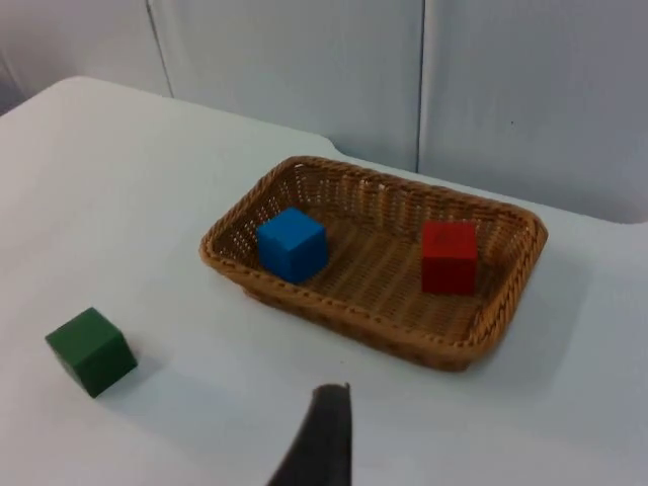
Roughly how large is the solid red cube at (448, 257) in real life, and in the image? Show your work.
True size ≈ 6.7 cm
Edge pixels: (448, 292), (450, 222)
Size in pixels = √((450 − 448)² + (292 − 222)²) = 70 px
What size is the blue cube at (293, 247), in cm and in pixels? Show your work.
True size ≈ 6.9 cm
Edge pixels: (274, 218), (312, 276)
Size in pixels = √((312 − 274)² + (276 − 218)²) = 69 px
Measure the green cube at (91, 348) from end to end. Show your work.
True size ≈ 6.7 cm
Edge pixels: (71, 319), (114, 381)
Size in pixels = √((114 − 71)² + (381 − 319)²) = 75 px
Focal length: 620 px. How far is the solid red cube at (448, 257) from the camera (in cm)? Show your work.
Depth = focal length × true size ÷ size in pixels = 620 × 6.7 ÷ 70 = 59.3 cm
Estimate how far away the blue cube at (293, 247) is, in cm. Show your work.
Depth = focal length × true size ÷ size in pixels = 620 × 6.9 ÷ 69 = 62.0 cm
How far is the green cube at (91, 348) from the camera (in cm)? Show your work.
Depth = focal length × true size ÷ size in pixels = 620 × 6.7 ÷ 75 = 55.4 cm
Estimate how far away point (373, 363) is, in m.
0.55
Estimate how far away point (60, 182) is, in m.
0.80
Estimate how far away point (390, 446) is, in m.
0.49
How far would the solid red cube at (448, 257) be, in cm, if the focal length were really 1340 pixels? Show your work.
Depth = focal length × true size ÷ size in pixels = 1340 × 6.7 ÷ 70 = 128.3 cm
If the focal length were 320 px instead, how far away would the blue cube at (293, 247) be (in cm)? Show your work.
Depth = focal length × true size ÷ size in pixels = 320 × 6.9 ÷ 69 = 32.0 cm
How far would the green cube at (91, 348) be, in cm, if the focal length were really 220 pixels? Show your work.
Depth = focal length × true size ÷ size in pixels = 220 × 6.7 ÷ 75 = 19.7 cm
